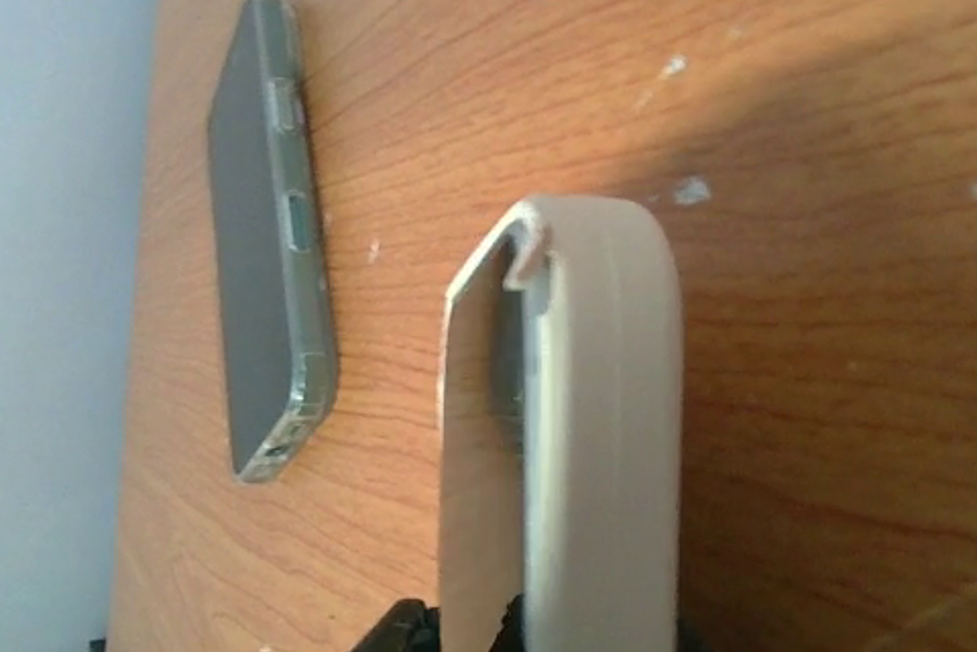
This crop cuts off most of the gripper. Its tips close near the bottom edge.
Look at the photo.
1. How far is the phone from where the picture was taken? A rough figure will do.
217 mm
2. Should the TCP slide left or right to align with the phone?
left
